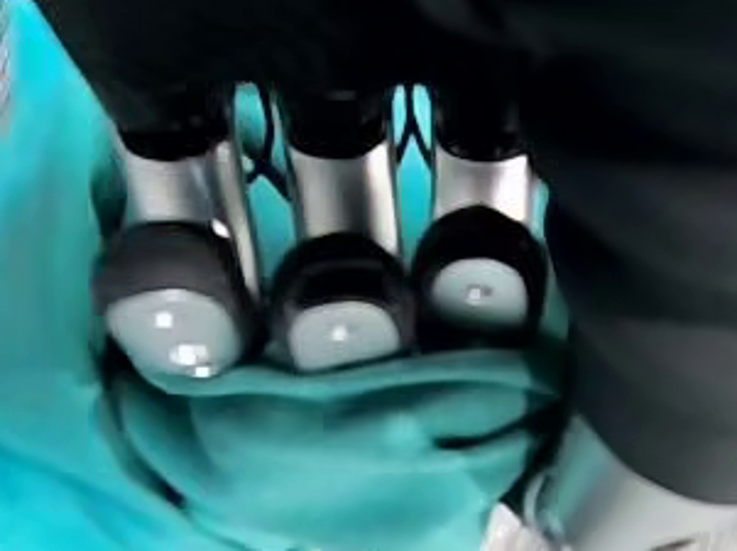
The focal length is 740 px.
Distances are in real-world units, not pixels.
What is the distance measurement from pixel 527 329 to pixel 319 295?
0.114 ft

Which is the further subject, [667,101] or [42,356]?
[42,356]

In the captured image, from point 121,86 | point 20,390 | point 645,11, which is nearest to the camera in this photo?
point 645,11

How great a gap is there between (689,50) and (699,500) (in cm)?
7.2

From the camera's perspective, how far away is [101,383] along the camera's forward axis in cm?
14.8

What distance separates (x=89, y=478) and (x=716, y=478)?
117mm

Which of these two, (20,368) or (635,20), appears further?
(20,368)

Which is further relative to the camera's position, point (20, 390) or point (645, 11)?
point (20, 390)

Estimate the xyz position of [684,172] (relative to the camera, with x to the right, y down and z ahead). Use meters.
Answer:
(0.029, -0.009, 0.067)

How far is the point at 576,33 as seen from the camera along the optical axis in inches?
2.58

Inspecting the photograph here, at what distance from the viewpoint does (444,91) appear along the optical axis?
111 mm

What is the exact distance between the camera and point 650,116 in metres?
0.066

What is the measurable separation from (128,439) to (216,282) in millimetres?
53

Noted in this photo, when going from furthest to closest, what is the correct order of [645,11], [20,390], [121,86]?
[20,390], [121,86], [645,11]

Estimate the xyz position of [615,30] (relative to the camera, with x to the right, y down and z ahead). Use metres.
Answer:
(0.021, -0.020, 0.063)

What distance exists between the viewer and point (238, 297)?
0.115 metres

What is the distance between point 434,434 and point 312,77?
61mm

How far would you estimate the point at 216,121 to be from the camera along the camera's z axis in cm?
11.0

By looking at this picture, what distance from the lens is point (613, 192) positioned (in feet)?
0.237

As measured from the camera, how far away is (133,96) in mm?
102

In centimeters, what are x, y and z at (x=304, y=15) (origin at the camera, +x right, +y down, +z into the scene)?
(-0.7, -2.9, 8.9)

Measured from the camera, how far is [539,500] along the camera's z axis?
0.132m

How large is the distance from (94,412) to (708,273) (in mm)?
118
